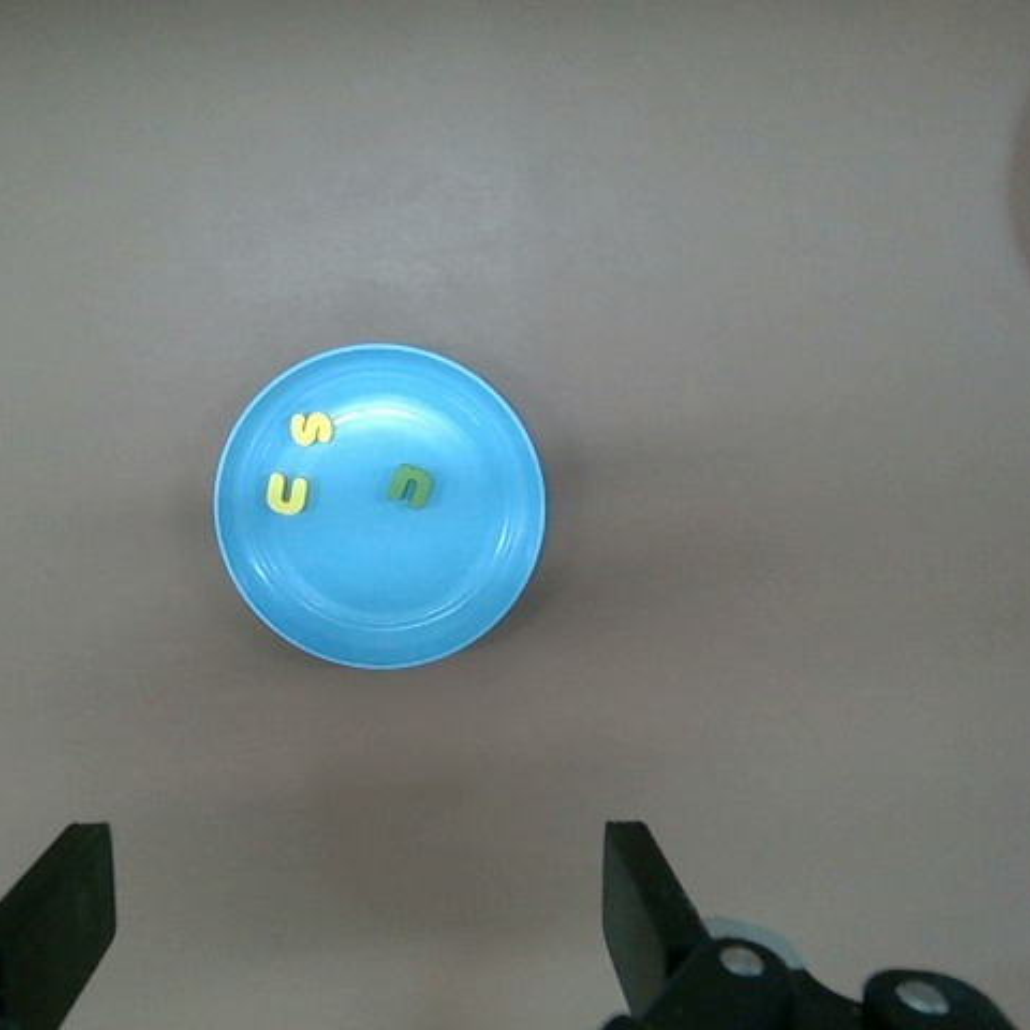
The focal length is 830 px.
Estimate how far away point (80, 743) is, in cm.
55.4
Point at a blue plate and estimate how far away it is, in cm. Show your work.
Pixel: (368, 599)
Edges: (213, 506), (546, 506)
Span in pixels = 546 - 213 = 333 px
Actual span ≈ 19.8 cm
Depth = focal length · actual span / span in pixels = 830 · 19.8 / 333 = 49.4 cm
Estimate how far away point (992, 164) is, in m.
0.479
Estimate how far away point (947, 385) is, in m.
0.506
